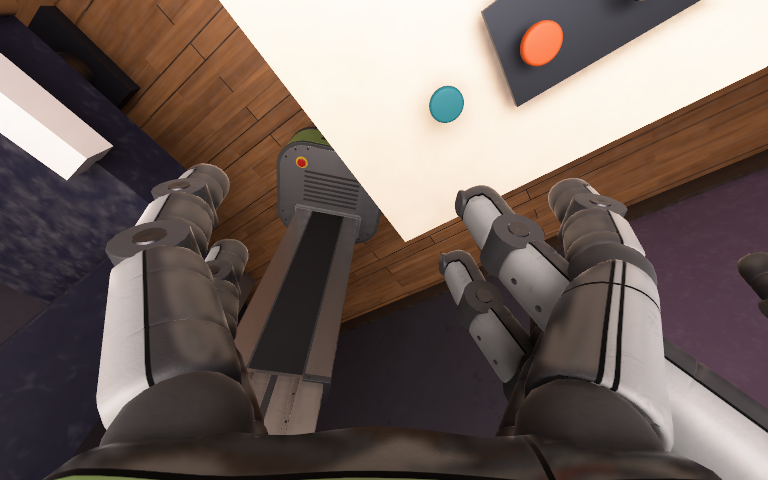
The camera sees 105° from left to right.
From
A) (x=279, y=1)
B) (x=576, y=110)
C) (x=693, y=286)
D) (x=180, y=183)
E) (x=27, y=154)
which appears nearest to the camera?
(x=180, y=183)

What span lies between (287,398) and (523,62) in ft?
2.573

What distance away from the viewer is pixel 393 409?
4.986 ft

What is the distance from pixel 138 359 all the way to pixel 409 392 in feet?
5.538

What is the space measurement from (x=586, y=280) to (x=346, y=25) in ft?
1.407

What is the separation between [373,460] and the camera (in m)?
0.031

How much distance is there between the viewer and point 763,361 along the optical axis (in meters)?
0.923

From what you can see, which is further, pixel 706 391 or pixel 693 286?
pixel 693 286

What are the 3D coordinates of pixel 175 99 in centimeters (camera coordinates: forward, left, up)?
(128.6, 90.8, 61.2)

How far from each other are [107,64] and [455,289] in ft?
5.587

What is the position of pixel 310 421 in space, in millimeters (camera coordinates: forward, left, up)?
(662, 165, -407)

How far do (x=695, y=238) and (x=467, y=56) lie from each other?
1534 mm

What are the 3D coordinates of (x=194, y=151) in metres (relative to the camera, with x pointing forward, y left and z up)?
(1.428, 0.917, 0.428)

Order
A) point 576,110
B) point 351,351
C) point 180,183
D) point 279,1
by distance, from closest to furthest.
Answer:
point 180,183 → point 279,1 → point 576,110 → point 351,351

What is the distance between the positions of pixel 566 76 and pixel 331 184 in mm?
968

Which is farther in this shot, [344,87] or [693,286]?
[693,286]

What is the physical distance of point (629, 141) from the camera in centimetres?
133.4

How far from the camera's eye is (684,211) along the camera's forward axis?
1378 mm

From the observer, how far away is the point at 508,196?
1.523 m

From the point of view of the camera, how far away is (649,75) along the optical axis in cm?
39.9

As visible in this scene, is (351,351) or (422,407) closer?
(422,407)

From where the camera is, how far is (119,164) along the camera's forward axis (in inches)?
31.01

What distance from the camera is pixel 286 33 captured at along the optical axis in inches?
15.07
